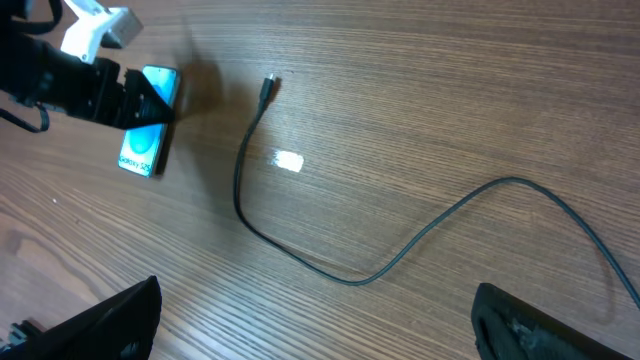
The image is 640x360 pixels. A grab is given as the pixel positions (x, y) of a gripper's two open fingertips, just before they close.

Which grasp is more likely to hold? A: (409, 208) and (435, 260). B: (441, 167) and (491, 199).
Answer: A

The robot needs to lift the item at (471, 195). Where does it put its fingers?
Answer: [[416, 217], [437, 240]]

